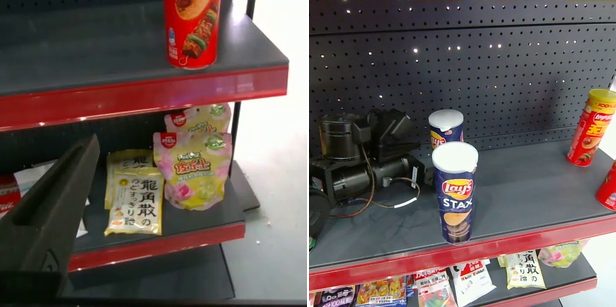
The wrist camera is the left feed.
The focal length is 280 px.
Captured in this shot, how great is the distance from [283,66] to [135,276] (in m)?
0.943

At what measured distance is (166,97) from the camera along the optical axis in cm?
35.7

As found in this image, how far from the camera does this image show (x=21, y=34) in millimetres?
481

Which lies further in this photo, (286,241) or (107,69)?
(286,241)

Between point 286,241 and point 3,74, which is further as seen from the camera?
point 286,241

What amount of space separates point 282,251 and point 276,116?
890mm

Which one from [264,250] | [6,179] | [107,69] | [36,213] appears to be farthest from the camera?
[264,250]

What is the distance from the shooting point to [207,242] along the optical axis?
0.686 metres

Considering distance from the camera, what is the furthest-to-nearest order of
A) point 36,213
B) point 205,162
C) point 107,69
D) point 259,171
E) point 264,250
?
point 259,171 > point 264,250 > point 205,162 > point 107,69 > point 36,213

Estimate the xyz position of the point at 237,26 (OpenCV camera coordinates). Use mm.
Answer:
(135, -205, 439)

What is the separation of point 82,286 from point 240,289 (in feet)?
1.940

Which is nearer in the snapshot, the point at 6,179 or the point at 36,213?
the point at 36,213

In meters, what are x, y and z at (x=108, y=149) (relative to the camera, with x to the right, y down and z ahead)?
(-0.132, -0.014, 0.849)

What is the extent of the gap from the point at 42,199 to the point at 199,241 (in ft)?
2.105

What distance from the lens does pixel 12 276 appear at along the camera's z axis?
0.064m

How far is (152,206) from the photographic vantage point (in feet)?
2.294

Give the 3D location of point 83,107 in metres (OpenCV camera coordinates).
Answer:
(-0.085, -0.057, 0.354)

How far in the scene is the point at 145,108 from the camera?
0.361 meters

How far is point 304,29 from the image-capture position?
2.383m

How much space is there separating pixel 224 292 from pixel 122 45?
929 millimetres

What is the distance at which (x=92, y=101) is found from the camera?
352 millimetres

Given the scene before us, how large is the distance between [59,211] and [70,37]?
1.423 ft

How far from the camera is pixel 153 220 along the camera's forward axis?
67.4 centimetres
